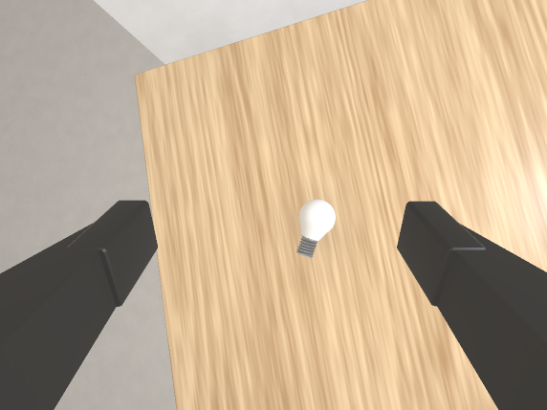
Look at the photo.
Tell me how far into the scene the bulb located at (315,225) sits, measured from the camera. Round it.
The bulb located at (315,225) sits about 0.22 m away.
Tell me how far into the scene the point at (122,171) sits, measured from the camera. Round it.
The point at (122,171) sits about 1.24 m away.
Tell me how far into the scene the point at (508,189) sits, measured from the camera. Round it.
The point at (508,189) sits about 0.21 m away.
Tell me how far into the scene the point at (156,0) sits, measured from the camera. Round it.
The point at (156,0) sits about 0.29 m away.
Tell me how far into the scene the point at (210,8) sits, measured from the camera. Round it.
The point at (210,8) sits about 0.31 m away.
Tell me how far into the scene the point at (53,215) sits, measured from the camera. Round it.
The point at (53,215) sits about 1.30 m away.
